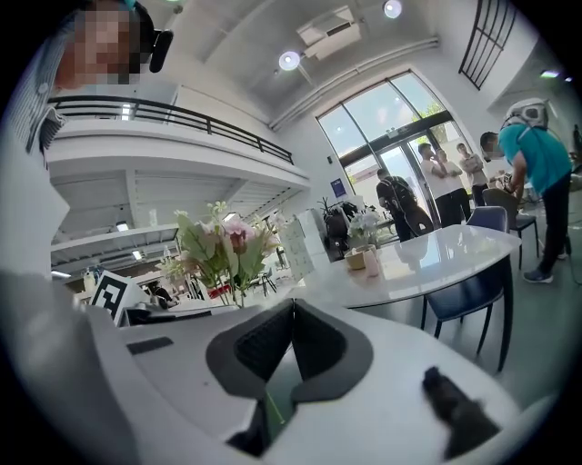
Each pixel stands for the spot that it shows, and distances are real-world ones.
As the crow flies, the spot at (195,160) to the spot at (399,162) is 4.52 m.
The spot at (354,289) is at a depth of 0.57 m.
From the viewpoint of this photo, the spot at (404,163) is 2.84 m away.
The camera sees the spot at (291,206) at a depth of 4.50 m.
